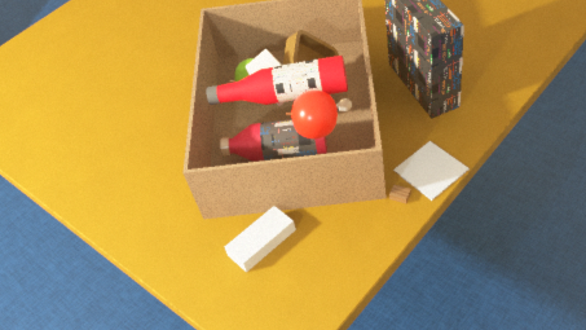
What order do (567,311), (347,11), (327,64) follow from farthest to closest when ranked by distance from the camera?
(567,311) > (347,11) > (327,64)

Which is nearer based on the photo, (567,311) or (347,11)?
(347,11)

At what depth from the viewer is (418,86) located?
3.901 ft

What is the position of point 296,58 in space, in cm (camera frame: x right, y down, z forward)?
(0.8, -19.2, 123.4)

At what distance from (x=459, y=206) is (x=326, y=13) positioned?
0.782m

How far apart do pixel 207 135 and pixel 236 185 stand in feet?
0.567

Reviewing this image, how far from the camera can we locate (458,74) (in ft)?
3.725

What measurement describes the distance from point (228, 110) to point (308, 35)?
20.4 centimetres

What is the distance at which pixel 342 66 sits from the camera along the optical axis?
3.584ft

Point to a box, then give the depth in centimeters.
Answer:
(424, 44), 108.7 centimeters

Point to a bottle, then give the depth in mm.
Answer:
(272, 143), 1133 mm

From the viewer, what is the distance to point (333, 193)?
108.3 cm

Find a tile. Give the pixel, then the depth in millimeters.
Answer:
(431,170), 1114 millimeters

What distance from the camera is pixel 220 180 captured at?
41.45 inches

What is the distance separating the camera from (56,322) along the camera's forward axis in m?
1.813

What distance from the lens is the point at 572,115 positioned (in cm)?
198.3

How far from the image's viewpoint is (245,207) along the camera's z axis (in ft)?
3.632

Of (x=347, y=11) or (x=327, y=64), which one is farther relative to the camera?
(x=347, y=11)

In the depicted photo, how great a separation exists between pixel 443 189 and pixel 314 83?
0.883ft

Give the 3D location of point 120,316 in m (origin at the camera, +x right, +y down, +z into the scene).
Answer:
(-0.439, 0.389, 1.794)
